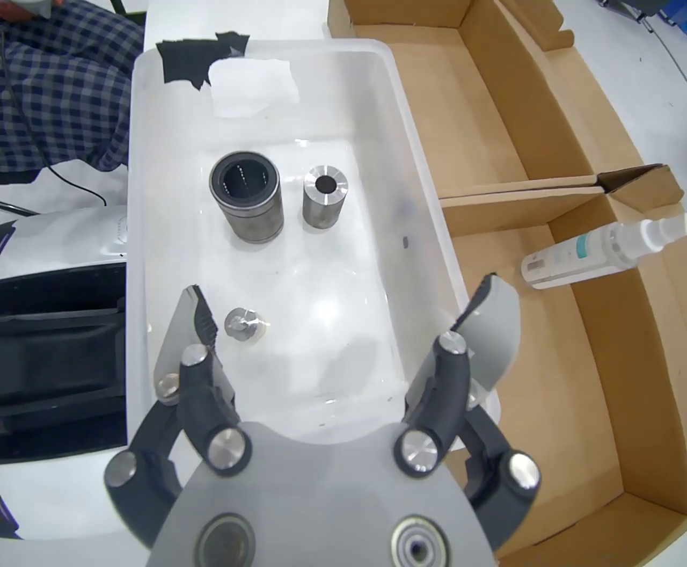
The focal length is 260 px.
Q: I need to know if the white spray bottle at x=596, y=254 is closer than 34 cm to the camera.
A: Yep.
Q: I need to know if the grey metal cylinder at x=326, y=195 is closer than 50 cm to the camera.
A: Yep.
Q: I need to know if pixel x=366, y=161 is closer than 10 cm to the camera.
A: Nope.
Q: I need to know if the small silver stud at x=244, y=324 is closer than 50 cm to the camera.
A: Yep.
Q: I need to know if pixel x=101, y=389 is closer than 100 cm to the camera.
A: Yep.
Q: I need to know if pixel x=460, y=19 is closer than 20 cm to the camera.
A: Nope.
